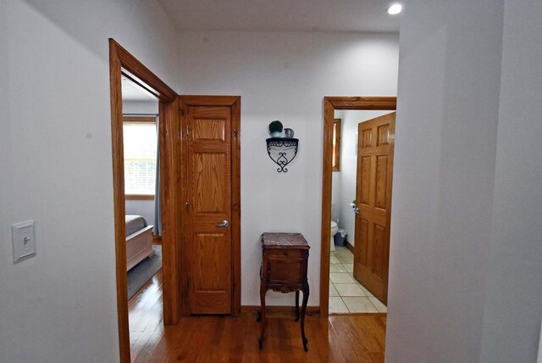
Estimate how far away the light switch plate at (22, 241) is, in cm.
75.7
